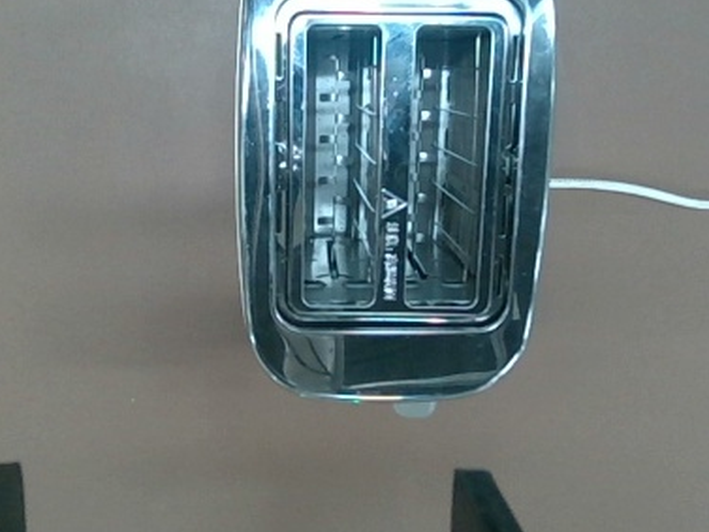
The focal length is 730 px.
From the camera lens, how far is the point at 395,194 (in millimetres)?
365

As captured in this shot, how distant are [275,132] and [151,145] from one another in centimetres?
20.7

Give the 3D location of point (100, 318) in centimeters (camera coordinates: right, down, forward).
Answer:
(-19.8, 4.1, 55.4)

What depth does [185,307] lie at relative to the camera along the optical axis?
1.830ft

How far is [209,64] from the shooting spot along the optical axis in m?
0.513

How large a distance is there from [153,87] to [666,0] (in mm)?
375

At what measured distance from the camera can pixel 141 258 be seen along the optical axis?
21.47 inches

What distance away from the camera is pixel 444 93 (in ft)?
1.447

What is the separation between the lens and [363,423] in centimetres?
59.3

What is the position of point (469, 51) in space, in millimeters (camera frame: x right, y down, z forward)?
(60, -113, 383)

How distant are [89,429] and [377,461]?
0.233 metres

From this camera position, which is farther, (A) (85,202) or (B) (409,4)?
(A) (85,202)

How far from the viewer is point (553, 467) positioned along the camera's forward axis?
2.020ft

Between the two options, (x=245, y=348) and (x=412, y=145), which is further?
(x=245, y=348)

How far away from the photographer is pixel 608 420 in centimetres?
60.8

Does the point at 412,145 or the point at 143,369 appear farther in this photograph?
the point at 143,369

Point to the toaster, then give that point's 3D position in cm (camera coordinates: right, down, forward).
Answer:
[399, 143], at (2.2, -6.1, 35.9)

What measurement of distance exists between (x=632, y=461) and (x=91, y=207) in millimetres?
476
